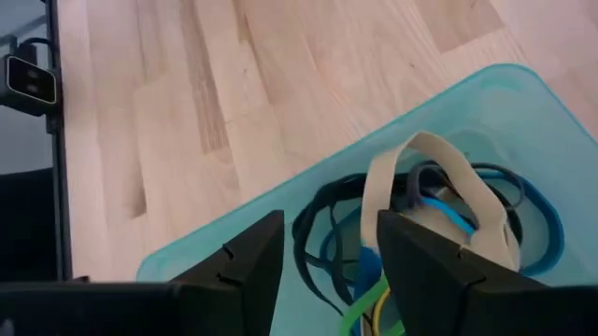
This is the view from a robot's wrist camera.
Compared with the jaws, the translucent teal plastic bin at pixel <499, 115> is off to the right.
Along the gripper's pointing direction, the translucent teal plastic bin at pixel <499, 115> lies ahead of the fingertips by 117 mm.
